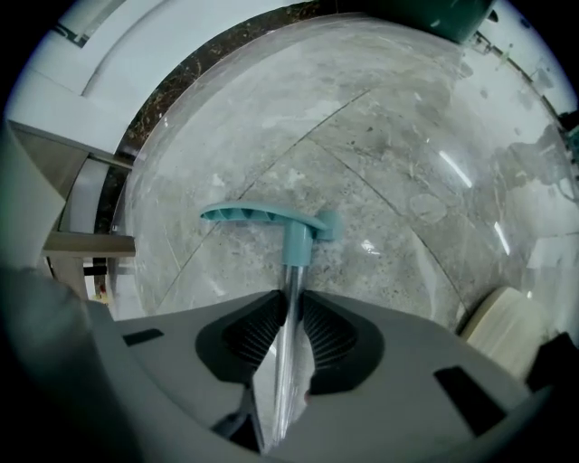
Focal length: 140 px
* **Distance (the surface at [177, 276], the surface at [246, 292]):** 121 mm.
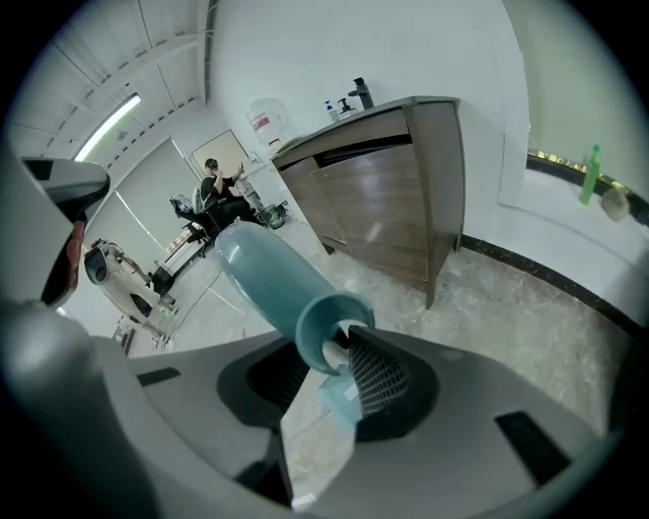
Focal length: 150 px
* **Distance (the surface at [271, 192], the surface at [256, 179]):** 265 mm.
